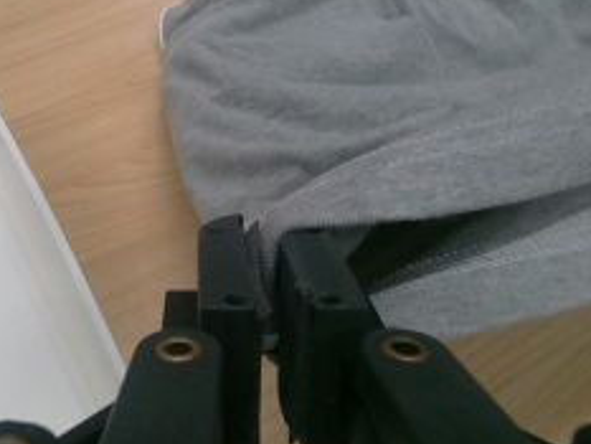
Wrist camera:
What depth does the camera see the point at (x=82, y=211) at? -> 24.8 cm
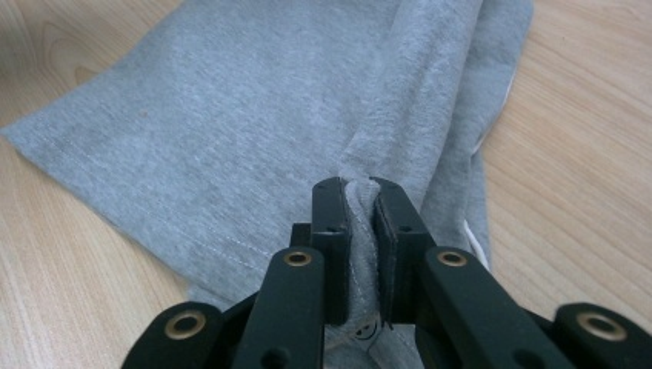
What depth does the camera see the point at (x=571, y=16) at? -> 21.5 cm
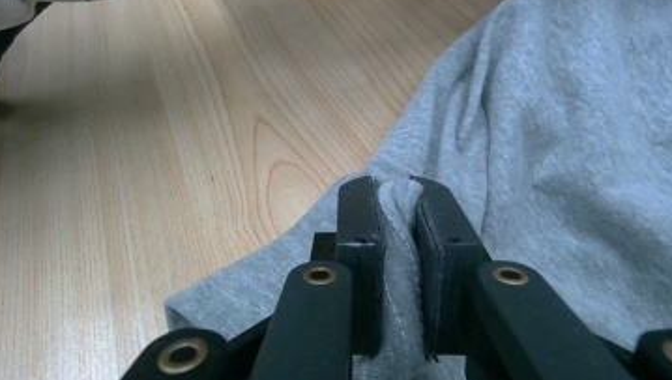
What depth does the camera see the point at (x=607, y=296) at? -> 10.1 cm
